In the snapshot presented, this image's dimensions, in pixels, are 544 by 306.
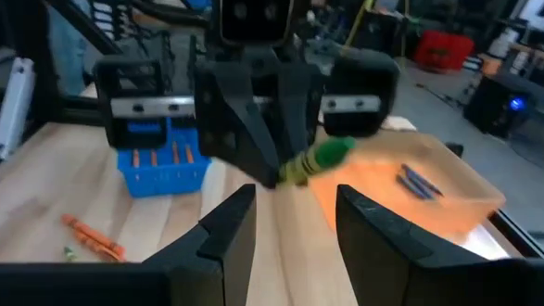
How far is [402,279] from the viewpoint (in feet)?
0.21

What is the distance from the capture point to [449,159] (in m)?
0.51

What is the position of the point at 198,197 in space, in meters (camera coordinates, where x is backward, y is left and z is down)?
(-0.418, 0.101, 0.061)

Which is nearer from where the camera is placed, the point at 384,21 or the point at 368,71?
the point at 368,71

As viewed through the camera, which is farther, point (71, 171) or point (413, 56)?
point (413, 56)

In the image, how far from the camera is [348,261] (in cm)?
9.2

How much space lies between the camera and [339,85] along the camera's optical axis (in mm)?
199

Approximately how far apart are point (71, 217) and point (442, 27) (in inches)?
199.10

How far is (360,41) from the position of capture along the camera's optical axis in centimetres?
403.5

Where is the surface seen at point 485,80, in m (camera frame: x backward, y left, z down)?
(-3.018, -2.171, -0.741)

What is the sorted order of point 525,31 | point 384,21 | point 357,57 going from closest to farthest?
point 357,57, point 525,31, point 384,21

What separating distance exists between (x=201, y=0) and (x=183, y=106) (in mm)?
1690

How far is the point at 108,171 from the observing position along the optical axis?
43.2 cm

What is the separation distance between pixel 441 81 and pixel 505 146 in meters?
1.65

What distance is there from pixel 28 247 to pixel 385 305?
37.4cm

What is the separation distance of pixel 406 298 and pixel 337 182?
44.4 cm

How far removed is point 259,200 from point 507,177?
8.735ft

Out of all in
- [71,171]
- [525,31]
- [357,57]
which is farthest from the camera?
[525,31]

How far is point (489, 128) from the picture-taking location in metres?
2.96

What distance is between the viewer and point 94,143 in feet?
1.58

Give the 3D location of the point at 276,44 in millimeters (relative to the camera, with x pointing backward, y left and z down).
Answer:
(-195, -3, -71)

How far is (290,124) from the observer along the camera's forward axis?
14.7cm

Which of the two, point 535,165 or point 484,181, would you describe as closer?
point 484,181
